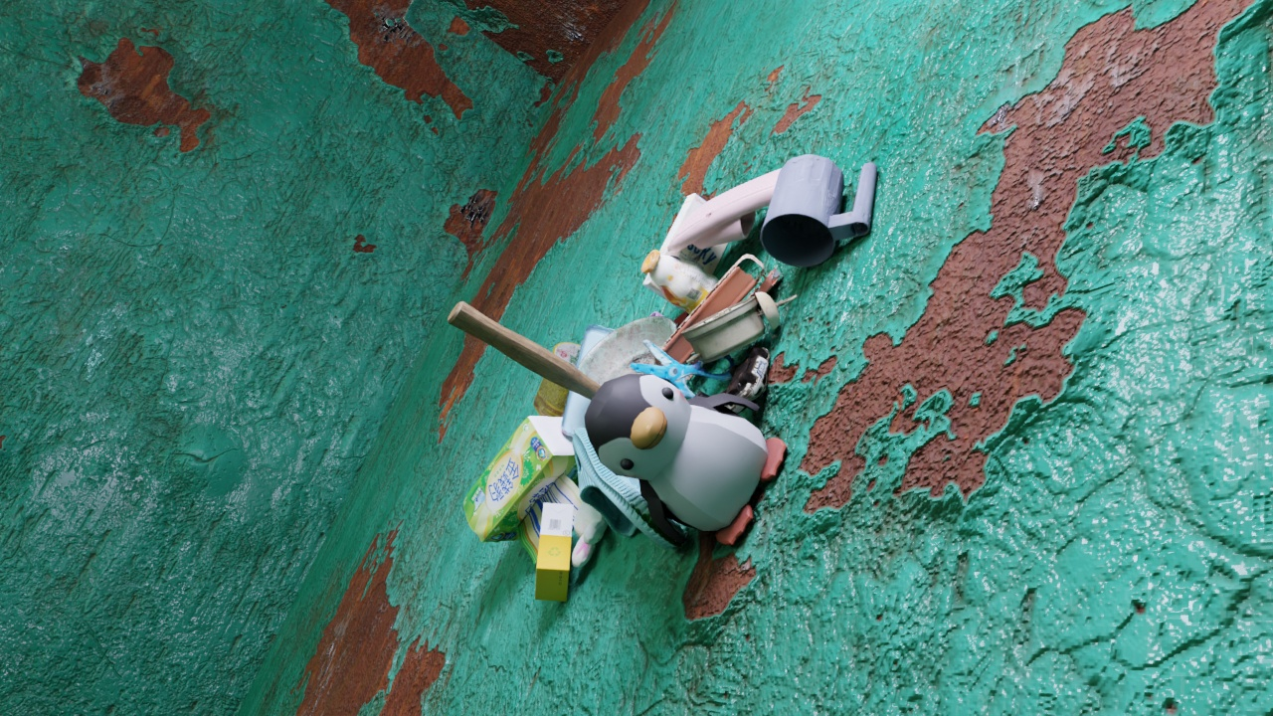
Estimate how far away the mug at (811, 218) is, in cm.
103.7
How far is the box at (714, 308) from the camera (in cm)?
112.0
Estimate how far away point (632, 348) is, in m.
1.209
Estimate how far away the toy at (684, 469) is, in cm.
91.9
